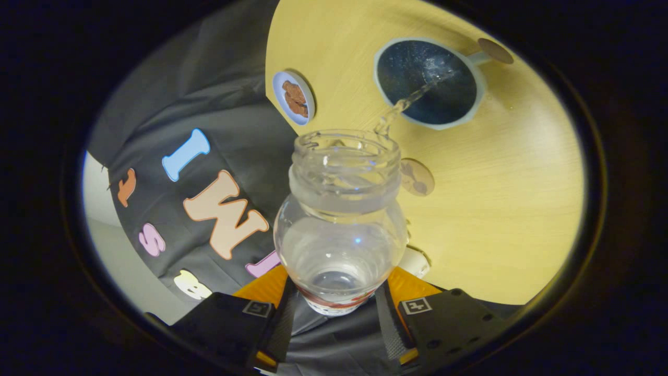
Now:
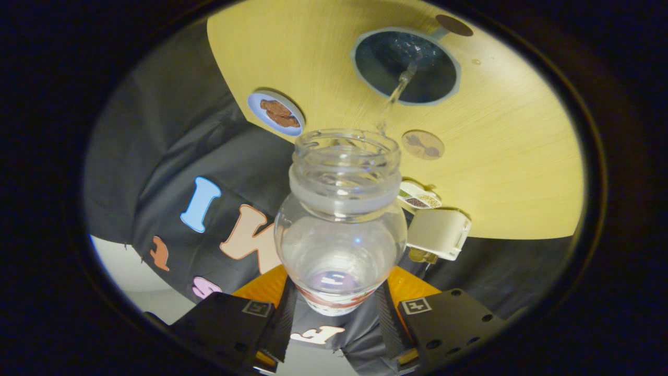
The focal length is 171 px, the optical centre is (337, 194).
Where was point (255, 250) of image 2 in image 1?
[215, 219]
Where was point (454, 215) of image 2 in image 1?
[417, 256]
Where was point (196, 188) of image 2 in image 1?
[190, 138]
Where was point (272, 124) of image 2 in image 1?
[284, 106]
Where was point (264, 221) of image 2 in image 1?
[236, 194]
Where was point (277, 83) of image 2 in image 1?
[306, 69]
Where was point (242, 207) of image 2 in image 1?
[222, 172]
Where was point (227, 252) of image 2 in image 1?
[188, 210]
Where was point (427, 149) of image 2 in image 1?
[416, 183]
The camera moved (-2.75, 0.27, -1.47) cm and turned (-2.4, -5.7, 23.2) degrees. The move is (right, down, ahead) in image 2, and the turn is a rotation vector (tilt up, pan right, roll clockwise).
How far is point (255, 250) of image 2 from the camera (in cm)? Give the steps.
In image 1: (215, 219)
Lens distortion: too large to triangulate
Depth ≈ 64.4 cm
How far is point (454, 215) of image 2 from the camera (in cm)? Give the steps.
In image 1: (417, 256)
Lens distortion: too large to triangulate
Depth ≈ 39.4 cm
